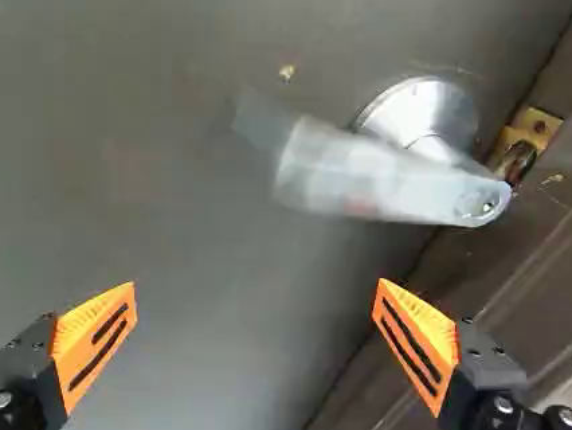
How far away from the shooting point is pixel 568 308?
0.194 meters

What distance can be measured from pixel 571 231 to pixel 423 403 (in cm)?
17.3

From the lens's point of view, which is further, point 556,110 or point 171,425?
point 171,425

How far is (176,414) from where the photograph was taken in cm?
30.2

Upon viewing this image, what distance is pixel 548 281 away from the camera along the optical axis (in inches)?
7.98

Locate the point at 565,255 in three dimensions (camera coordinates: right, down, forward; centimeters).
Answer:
(15.6, 2.3, 19.6)

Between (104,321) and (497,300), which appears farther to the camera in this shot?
(497,300)

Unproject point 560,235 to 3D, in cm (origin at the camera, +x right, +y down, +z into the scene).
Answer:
(15.4, 1.2, 19.8)

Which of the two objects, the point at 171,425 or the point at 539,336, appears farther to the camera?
the point at 171,425

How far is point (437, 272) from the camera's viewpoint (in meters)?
0.266

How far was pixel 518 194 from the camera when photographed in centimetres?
21.6

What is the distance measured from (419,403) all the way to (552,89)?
0.806 ft

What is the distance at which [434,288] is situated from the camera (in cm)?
26.7

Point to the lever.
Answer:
[379,175]

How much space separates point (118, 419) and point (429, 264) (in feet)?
1.019

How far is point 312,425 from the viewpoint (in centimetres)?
40.9

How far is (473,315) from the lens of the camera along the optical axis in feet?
0.784
